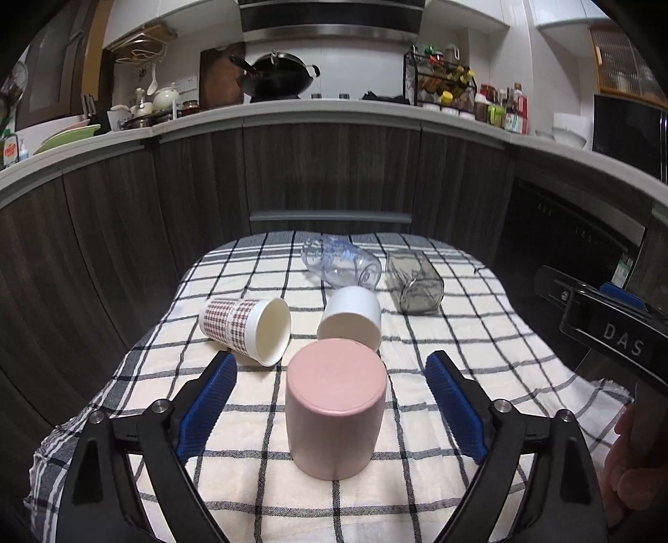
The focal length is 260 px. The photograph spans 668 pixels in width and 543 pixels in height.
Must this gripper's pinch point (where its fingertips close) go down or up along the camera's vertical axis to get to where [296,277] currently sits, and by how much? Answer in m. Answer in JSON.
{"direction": "up", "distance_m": 0.046}

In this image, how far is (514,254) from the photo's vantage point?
30.61 inches

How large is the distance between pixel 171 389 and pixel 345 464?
0.644 ft

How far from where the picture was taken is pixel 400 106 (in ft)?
2.079

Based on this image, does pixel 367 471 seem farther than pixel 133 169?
No

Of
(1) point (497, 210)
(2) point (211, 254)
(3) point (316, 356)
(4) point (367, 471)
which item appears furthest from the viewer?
(1) point (497, 210)

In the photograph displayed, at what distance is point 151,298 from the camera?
2.601 feet

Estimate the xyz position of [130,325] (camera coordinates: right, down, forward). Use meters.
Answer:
(-0.675, 0.138, 0.662)

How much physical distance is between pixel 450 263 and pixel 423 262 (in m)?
0.126

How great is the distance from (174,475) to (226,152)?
0.895 metres

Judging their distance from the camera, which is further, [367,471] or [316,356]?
[367,471]

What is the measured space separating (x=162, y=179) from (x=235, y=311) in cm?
84.8

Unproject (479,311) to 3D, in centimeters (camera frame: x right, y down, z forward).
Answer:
(22.5, 4.2, 34.5)

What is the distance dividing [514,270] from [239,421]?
3.217 ft

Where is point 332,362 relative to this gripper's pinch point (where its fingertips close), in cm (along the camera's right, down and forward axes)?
(0.1, 1.0, 1.1)

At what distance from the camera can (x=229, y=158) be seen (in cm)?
73.8

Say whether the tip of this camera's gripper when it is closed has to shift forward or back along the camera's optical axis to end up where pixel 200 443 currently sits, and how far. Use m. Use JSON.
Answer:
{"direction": "back", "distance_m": 0.063}

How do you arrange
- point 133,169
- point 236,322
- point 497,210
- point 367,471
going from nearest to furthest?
point 367,471 → point 236,322 → point 133,169 → point 497,210

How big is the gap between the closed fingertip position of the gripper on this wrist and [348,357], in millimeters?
19

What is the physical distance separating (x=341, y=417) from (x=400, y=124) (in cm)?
83.8

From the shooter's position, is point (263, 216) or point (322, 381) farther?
point (263, 216)

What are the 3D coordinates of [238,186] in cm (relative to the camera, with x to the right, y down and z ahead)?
(-32.1, -33.4, 79.7)

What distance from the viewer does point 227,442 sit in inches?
7.14

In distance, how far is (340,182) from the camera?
2.631 ft

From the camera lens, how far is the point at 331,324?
0.828 feet

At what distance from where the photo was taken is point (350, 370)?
13.7 cm

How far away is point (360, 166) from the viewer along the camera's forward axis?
0.771 meters
